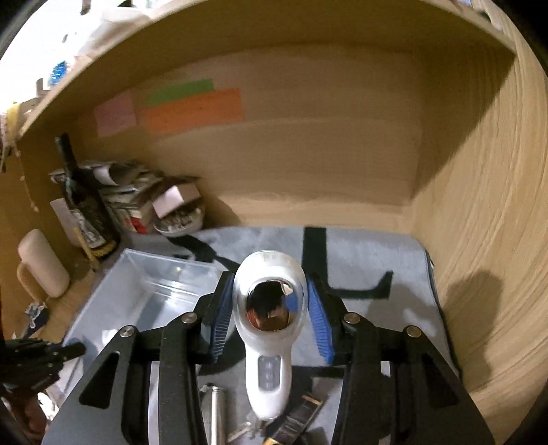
### Along the camera's optical axis, how much farther is the bin near <144, 293> than the spot at <126, 324>?
approx. 1.9in

### Along the camera's optical axis, how much farther is the spot at <195, 177> than the spot at <126, 208>?
approx. 2.7in

### Along the camera's optical axis, how much farther is the spot at <397, 210> than the spot at <343, 122>?
approx. 2.7in

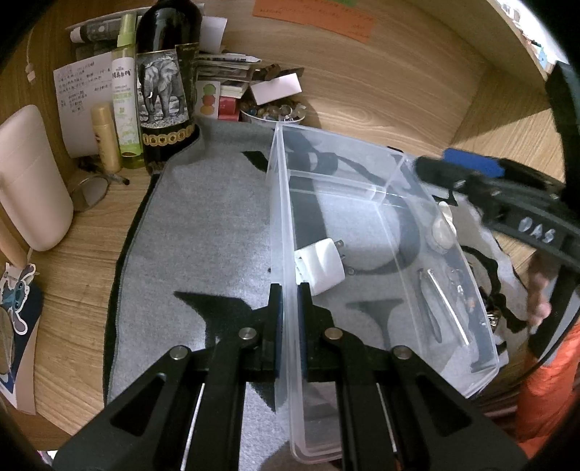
### Along the camera's optical axis, how much farther is the spot at <402, 265> than the glossy white charger cube near <318, 265>?
approx. 2.6in

### Along the camera's optical axis, how much farther is the spot at <263, 135> than the grey felt mat near <203, 239>?
approx. 3.9in

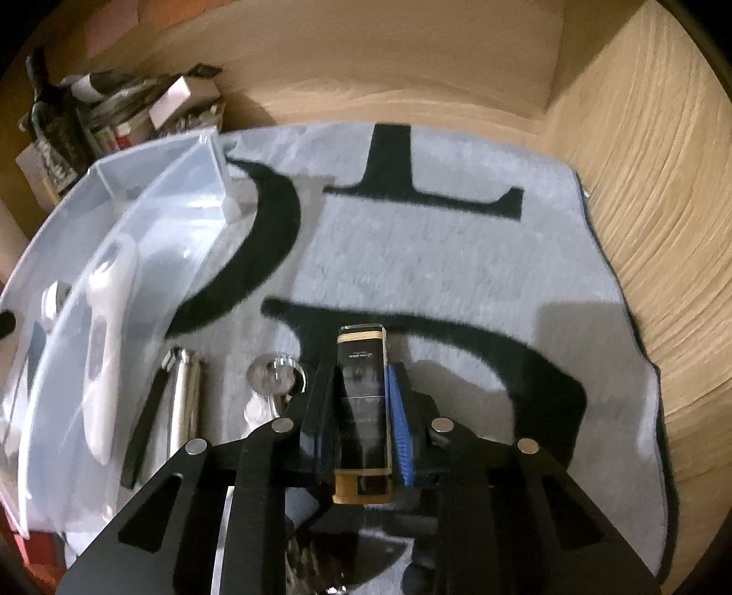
### Along the camera's optical axis, how much farther is the grey mat near <458, 256> than the black strip near <144, 426>?
approx. 2.4in

### Along the camera's optical axis, how much farther is the spot at <207, 105> than the shiny key near <273, 380>?
approx. 5.2in

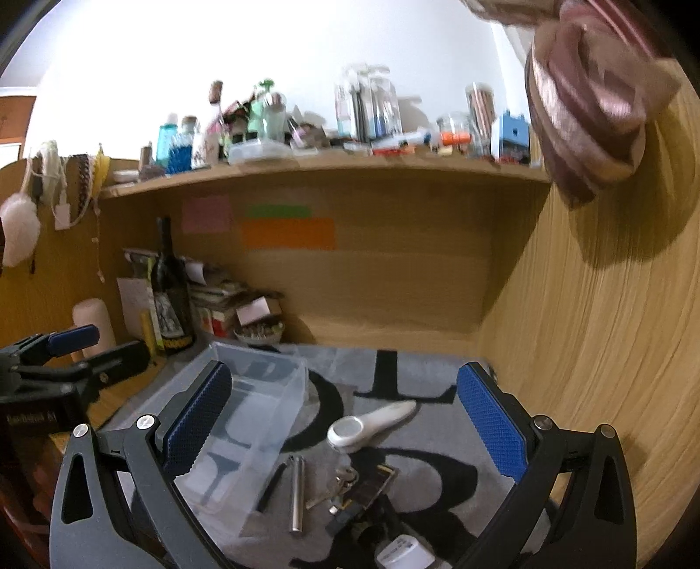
### Along the camera's optical axis, how much farther is the dark wine bottle near <169, 289> than the cluttered shelf near <333, 169>?
approx. 4.2in

### Along the camera's optical axis, how much farther is the grey lettered mat near <420, 438> than the slim metal cylinder near <298, 493>?
approx. 3.6in

